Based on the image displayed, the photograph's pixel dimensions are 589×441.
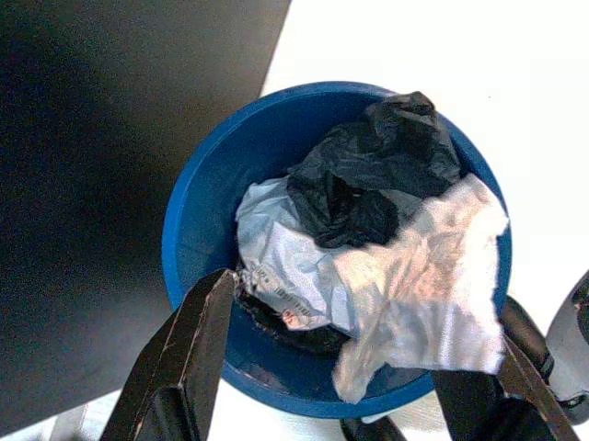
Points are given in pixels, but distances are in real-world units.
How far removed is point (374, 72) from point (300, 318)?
0.504 meters

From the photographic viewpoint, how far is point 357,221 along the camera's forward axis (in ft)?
1.343

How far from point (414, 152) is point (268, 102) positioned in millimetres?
141

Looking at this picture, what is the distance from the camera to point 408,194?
1.159 ft

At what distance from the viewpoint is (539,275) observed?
0.571 meters

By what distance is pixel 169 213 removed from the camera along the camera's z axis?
0.323 m

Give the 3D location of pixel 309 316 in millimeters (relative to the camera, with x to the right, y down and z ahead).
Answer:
(13, 104, 407)

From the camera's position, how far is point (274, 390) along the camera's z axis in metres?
0.302

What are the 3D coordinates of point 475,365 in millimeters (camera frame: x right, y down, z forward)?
(35, 29, 74)

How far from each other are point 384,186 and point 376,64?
43.6 centimetres

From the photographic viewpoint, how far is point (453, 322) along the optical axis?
0.077 m

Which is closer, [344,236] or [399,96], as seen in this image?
[399,96]

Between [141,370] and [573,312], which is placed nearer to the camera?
[141,370]

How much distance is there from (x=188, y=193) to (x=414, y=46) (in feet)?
1.927

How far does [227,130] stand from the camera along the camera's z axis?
13.62 inches

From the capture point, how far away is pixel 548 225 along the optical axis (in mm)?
595
